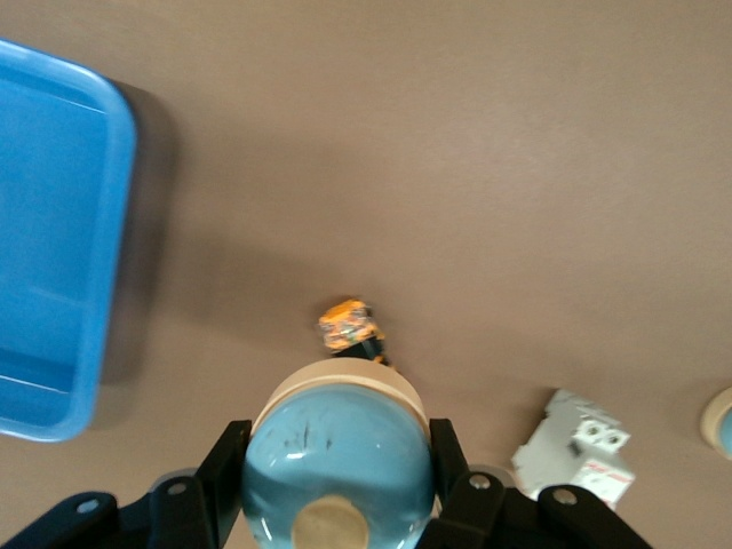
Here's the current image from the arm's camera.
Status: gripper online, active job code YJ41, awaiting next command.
Find the depth of point [281, 309]. Answer in m. Answer in JSON. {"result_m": 0.323}
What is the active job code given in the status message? The active job code is YJ41.
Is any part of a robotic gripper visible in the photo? Yes, black gripper parts are visible at the bottom of the photo.
what depth is point [299, 46] at
Answer in m. Answer in JSON. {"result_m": 0.274}
Give me the direct distance from the point at [337, 458] to the white breaker at [572, 448]. Answer in m. Answer in JSON. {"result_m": 0.246}
Tell me if the point at [337, 458] is farther away than the white breaker at [572, 448]. Answer in JSON. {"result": false}
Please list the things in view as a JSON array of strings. ["blue tray", "black gripper jaws", "light blue rounded object with a cream rim", "small orange and black object", "white device resembling a circuit breaker", "partly visible cream and blue object"]
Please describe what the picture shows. The picture shows a light blue rounded object with a cream rim between black gripper jaws, above a brownish surface with a blue tray, a small orange and black object, a white device and a partly visible cream and blue object.
